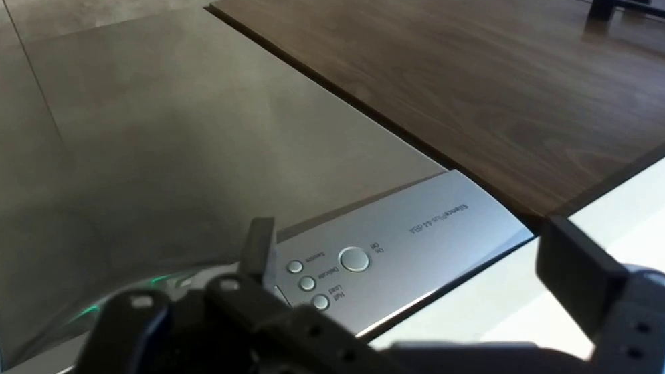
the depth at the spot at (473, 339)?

0.318 m

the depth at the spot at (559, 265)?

0.150 m

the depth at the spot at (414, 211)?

0.402 m

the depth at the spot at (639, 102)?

0.544 m

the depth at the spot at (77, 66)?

0.666 m

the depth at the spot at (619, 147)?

0.478 m

